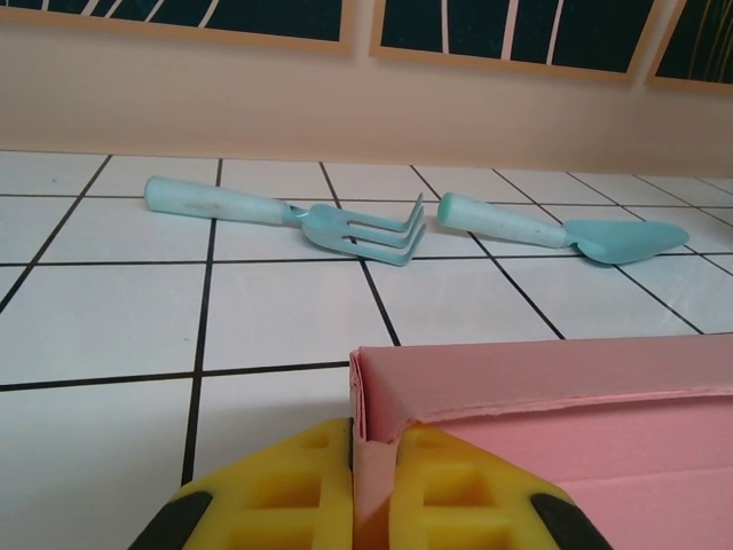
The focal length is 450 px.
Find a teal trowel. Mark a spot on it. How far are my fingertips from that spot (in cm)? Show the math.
Where the fingertips would meet: pixel (371, 442), depth ≈ 9.4 cm
Teal trowel: pixel (616, 243), depth ≈ 36.4 cm
Forward = object depth - fingertip depth = 36.4 - 9.4 = 27.0 cm
Right of the fingertips ≈ 20.3 cm
Down from the fingertips ≈ -6.2 cm
Straight-line distance = √(forward² + right² + down²) = √(27.0² + 20.3² + (-6.2)²) = 34.3 cm
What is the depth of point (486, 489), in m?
0.067
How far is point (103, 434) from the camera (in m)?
0.175
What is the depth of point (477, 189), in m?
0.458
